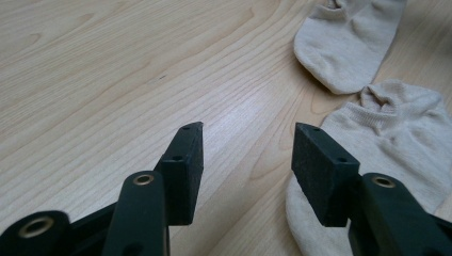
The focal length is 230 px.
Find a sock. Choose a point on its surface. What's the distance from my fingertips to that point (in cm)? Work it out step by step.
Where the fingertips would meet: pixel (245, 143), depth: about 11.4 cm
Sock: pixel (345, 34), depth: about 24.3 cm
Ahead = object depth - fingertip depth = 24.3 - 11.4 = 12.9 cm
Right of the fingertips: about 11.7 cm
Down from the fingertips: about -10.6 cm
Total distance = sqrt(ahead^2 + right^2 + down^2) = sqrt(12.9^2 + 11.7^2 + (-10.6)^2) = 20.4 cm
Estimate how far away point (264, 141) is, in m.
0.163
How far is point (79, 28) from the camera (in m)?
0.215
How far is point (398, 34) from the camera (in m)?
0.252
